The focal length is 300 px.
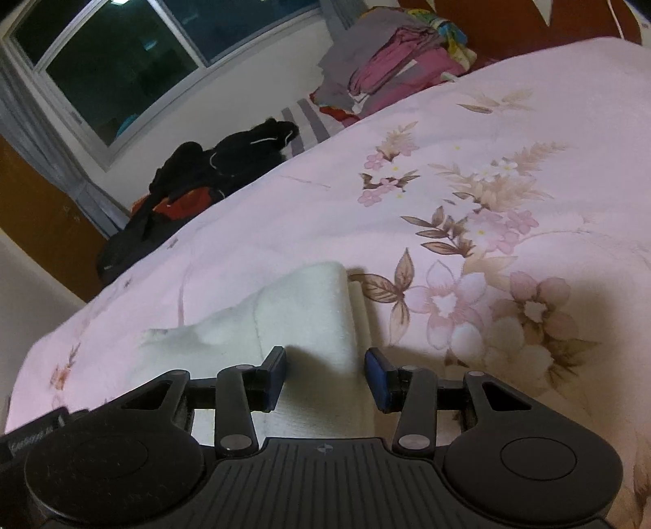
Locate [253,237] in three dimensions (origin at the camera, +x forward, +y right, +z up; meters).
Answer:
(0.293, -0.071, 0.043)

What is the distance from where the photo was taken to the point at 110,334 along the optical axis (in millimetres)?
337

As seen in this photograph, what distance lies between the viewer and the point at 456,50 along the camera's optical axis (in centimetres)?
81.8

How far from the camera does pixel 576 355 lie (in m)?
0.114

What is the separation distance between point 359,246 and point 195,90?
170.7 centimetres

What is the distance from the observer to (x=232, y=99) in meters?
1.427

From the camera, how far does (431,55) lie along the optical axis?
81.5 cm

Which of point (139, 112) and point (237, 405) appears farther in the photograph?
point (139, 112)

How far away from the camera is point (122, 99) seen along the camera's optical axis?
4.142ft

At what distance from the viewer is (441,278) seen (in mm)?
181

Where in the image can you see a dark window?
(121, 69)

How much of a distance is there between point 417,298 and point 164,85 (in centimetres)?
187.8

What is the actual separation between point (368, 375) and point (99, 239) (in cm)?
235.7

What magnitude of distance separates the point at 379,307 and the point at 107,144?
2071 mm

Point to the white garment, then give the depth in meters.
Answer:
(300, 309), 0.163 meters

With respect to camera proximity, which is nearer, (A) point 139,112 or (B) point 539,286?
(B) point 539,286

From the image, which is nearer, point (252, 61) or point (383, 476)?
point (383, 476)

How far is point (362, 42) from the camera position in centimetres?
96.5

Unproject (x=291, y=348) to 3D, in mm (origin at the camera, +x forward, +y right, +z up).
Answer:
(149, -17, -34)
